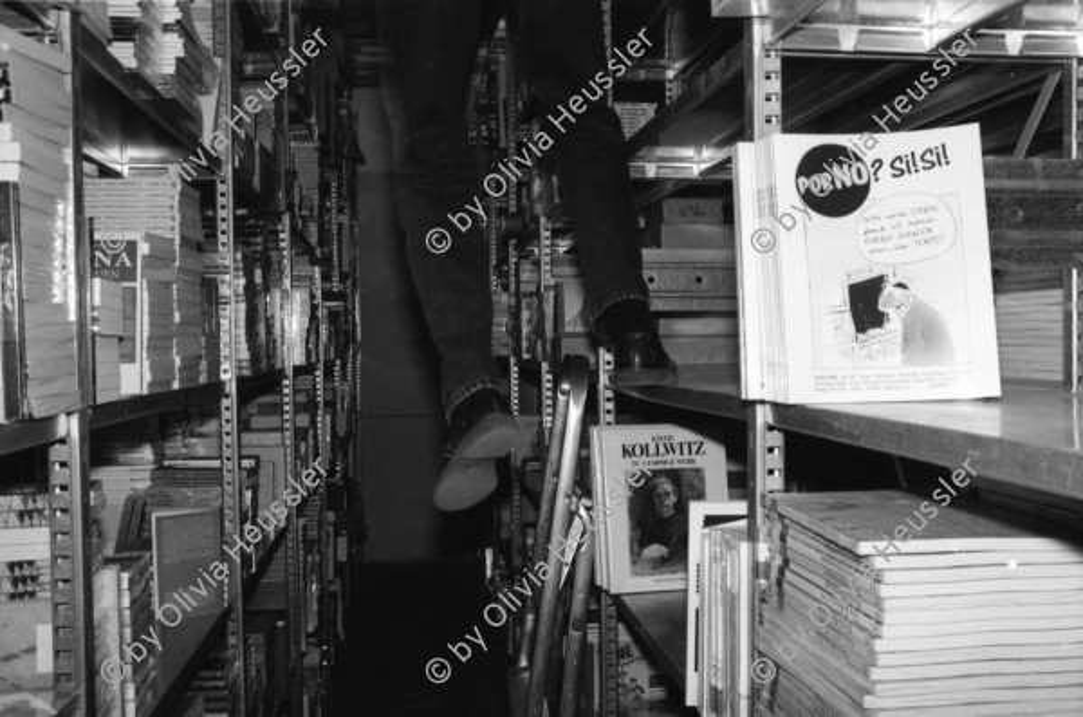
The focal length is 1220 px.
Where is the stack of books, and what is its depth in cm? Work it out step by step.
Position in the image: (156, 275)
Opposite edges: (141, 177), (172, 387)
Span in the image = sqrt((172 - 141)^2 + (387 - 177)^2) = 212 px
True span ≈ 27.0 cm
Depth = focal length * true span / span in the image = 1220 * 27.0 / 212 = 155.4 cm
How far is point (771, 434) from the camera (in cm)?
114.9
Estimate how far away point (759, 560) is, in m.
1.17
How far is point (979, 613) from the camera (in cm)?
98.7
